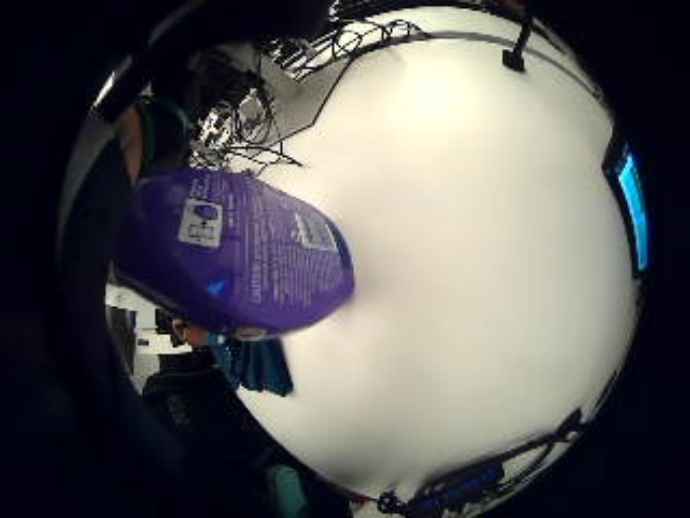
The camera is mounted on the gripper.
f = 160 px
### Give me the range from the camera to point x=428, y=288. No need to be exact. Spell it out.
Eleven centimetres.

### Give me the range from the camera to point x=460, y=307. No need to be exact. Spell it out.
Ten centimetres.

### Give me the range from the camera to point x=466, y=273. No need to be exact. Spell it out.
Ten centimetres.

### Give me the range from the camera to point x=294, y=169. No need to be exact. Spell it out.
Twenty-one centimetres.

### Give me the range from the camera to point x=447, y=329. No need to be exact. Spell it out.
Ten centimetres.

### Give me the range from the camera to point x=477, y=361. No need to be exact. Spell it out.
Eight centimetres.

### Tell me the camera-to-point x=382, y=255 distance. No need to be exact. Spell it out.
Thirteen centimetres.

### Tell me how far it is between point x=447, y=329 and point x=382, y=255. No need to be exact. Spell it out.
Seven centimetres.

